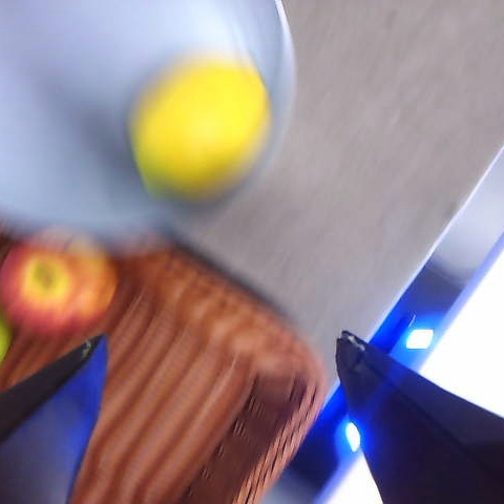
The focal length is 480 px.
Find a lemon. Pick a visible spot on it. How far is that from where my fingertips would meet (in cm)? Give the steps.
Where the fingertips would meet: at (223, 349), depth ≈ 13.3 cm
Lemon: at (200, 121), depth ≈ 23.5 cm
Ahead = object depth - fingertip depth = 23.5 - 13.3 = 10.2 cm
Right of the fingertips ≈ -1.1 cm
Down from the fingertips ≈ -9.2 cm
Straight-line distance = √(ahead² + right² + down²) = √(10.2² + (-1.1)² + (-9.2)²) = 13.8 cm
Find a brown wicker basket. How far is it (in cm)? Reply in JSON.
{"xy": [213, 394], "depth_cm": 35.6}
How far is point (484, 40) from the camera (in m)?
0.375
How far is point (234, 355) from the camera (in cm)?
35.5
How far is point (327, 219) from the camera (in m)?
0.370
